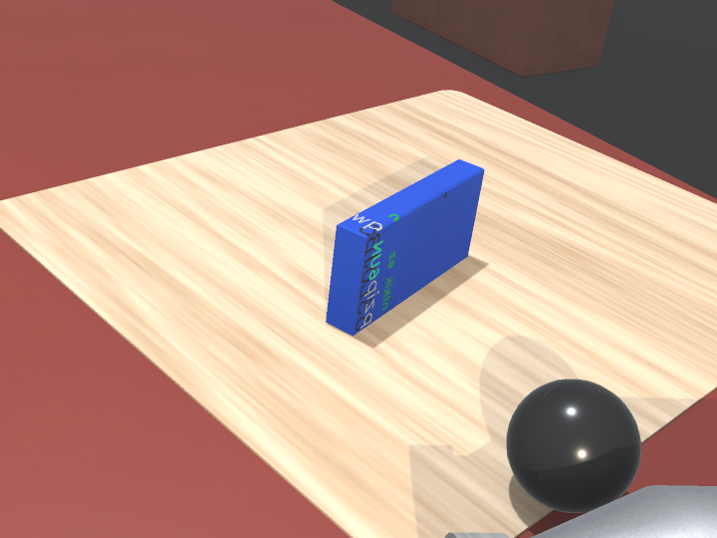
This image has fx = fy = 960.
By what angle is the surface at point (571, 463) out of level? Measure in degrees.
66

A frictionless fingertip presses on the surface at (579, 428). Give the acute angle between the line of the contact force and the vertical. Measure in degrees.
37

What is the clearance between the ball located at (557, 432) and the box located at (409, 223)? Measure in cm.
8

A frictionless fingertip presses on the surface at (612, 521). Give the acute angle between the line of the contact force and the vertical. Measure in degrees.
27

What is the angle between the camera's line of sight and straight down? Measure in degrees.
59

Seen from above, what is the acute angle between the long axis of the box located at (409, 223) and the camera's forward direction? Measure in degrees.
32

